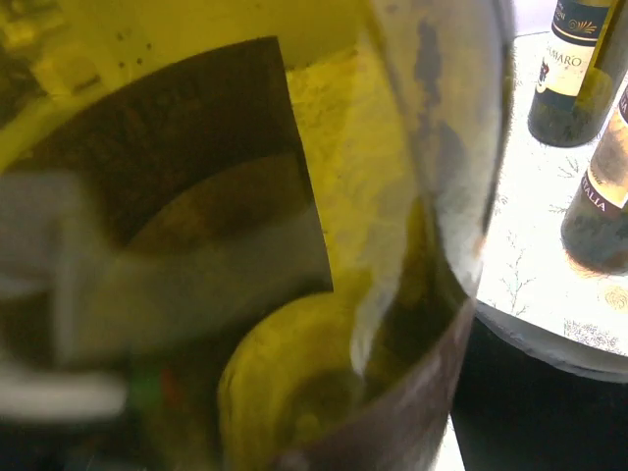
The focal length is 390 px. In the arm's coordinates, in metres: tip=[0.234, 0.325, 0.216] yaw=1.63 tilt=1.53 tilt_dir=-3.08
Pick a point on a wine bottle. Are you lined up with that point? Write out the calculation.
Wine bottle: pixel (594, 231)
Spot straight below the gripper: (364, 416)
Error right in the image ≈ 0.200 m
Error up in the image ≈ 0.114 m
Image right, in the arm's axes = (cos(yaw), sin(yaw)) = (cos(1.63), sin(1.63)) = (-0.059, 0.998)
Image up, in the arm's axes = (-sin(yaw), cos(yaw)) = (-0.998, -0.059)
Move = error right × image right + error up × image up = 0.200 × (-0.059, 0.998) + 0.114 × (-0.998, -0.059) = (-0.126, 0.193) m
Target = tip + move = (0.234, 0.325) + (-0.126, 0.193) = (0.108, 0.518) m
Distance to move = √((-0.126)² + 0.193²) = 0.230 m
Lined up (within 0.02 m)? 0.230 ≥ 0.02, so no
